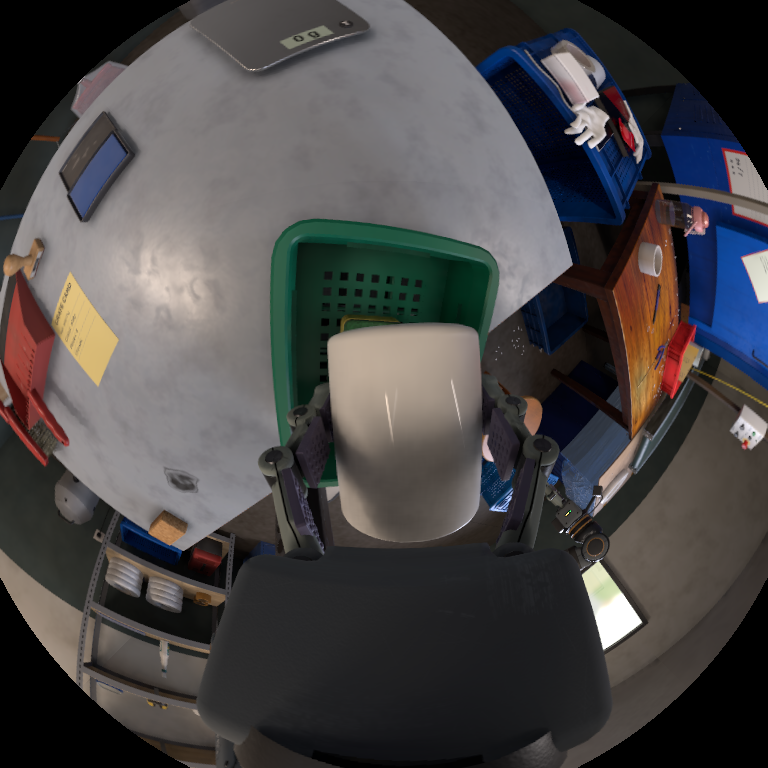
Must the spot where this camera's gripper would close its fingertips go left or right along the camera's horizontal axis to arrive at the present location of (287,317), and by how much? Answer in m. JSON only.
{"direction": "left", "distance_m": 0.086}

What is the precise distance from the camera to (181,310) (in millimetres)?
232

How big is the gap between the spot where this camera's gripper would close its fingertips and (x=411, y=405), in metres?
0.044

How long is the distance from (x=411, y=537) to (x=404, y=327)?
0.294 feet

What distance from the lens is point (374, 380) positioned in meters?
0.097

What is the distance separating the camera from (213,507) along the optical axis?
38.0cm

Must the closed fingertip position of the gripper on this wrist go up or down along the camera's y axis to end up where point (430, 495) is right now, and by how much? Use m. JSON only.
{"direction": "down", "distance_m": 0.034}

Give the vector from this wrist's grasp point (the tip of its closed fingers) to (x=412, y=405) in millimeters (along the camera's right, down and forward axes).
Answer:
(-2, -4, -44)

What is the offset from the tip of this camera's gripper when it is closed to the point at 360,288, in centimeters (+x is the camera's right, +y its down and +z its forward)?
(-3.8, -11.6, 12.9)

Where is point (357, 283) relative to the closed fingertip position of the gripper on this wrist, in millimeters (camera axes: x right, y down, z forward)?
(-41, -121, 125)

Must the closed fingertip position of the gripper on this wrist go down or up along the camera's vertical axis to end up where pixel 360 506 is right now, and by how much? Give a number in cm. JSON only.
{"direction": "down", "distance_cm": 4.4}

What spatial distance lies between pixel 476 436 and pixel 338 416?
62 millimetres

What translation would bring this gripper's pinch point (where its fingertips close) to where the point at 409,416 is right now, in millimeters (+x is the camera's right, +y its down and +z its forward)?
(-3, 0, -43)

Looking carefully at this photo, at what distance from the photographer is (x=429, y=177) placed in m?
0.234

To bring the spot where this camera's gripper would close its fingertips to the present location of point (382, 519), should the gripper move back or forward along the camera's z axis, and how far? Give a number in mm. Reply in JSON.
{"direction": "back", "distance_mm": 36}

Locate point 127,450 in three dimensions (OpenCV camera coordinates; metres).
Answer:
(-0.443, 0.115, 0.279)

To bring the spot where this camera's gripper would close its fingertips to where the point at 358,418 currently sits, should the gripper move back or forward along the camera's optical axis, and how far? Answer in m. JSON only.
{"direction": "back", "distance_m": 0.036}

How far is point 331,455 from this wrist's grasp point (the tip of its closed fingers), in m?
0.204

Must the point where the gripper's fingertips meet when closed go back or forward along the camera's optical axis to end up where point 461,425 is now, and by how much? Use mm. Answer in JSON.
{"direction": "back", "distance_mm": 37}

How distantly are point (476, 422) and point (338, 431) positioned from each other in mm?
62
